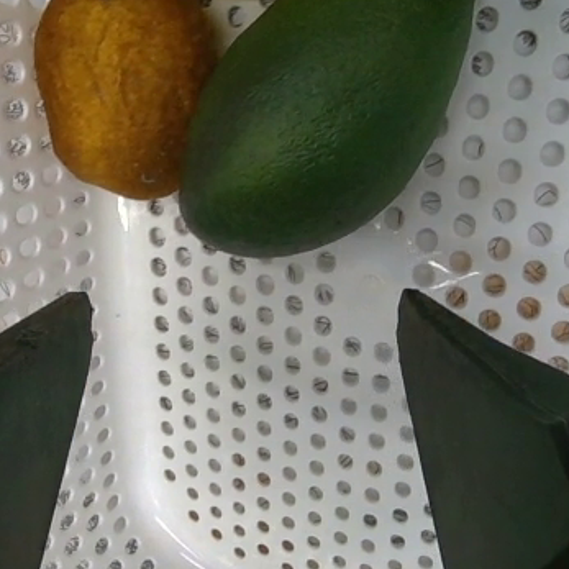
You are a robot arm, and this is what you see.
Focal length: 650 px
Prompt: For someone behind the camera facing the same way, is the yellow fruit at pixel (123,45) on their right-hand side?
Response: No.

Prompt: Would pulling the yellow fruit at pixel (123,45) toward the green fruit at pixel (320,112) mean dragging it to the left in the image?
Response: No.

